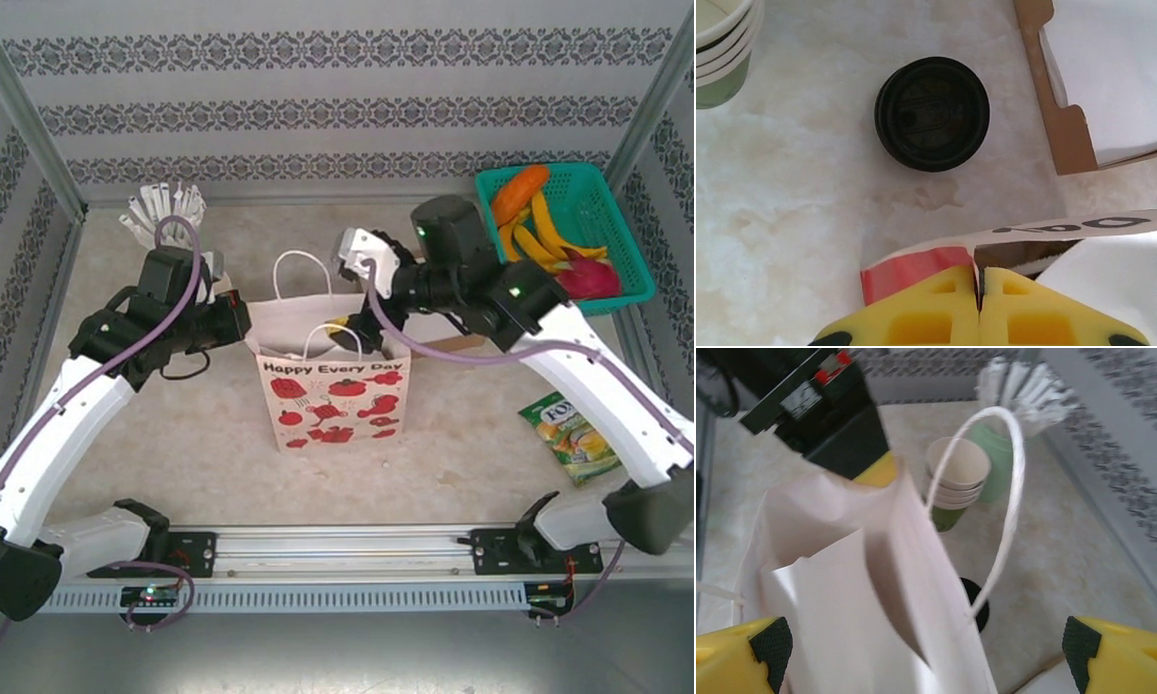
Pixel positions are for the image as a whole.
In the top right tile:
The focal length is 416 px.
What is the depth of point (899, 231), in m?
0.332
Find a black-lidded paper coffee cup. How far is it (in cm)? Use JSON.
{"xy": [933, 113], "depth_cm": 33.8}
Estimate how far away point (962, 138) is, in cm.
34.4
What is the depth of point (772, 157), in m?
0.300
